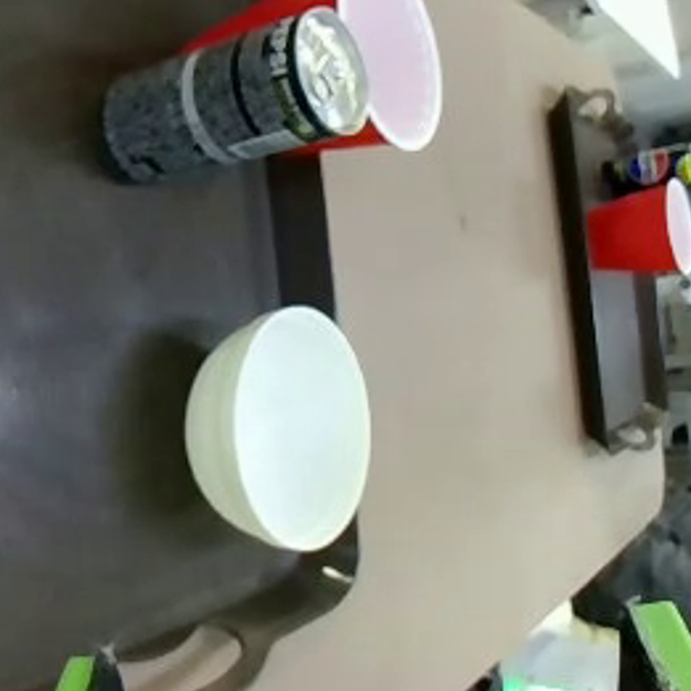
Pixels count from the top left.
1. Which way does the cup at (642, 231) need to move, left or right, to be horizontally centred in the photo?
left
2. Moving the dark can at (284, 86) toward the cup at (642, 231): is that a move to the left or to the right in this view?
right
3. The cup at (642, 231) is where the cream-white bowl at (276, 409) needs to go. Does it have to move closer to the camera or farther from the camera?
farther
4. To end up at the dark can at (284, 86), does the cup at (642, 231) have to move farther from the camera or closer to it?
closer
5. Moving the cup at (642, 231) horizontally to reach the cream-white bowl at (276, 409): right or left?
left
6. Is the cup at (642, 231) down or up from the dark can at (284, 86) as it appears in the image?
down
